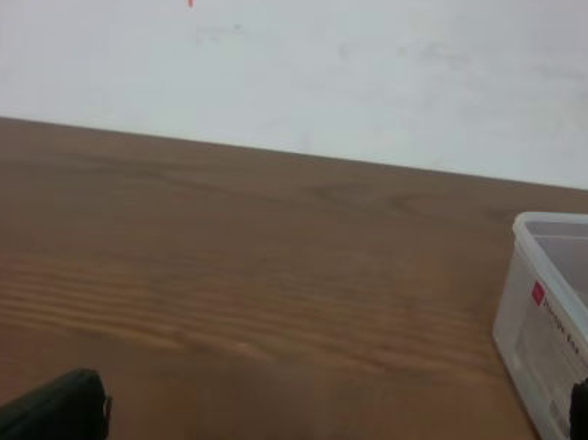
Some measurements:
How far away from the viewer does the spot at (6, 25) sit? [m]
0.584m, roughly.

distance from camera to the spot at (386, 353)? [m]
Somewhere near 0.328m.

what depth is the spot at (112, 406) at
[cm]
The spot at (112, 406) sits about 28.4cm away.

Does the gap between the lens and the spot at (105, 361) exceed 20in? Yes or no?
No

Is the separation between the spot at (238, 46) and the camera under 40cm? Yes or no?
No

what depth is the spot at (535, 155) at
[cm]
Somewhere near 57.2cm.

